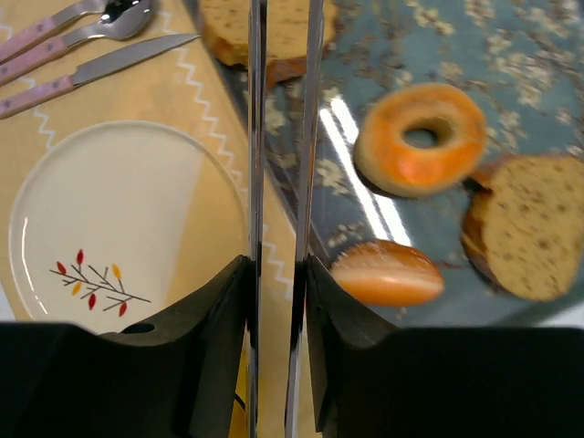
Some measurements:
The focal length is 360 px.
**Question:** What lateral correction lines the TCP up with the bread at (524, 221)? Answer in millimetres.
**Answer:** right: 184 mm

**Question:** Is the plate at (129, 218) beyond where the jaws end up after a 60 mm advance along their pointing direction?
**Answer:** yes

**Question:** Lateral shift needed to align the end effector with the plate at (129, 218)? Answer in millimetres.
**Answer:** left: 134 mm

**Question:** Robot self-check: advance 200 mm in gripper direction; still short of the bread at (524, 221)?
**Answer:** no

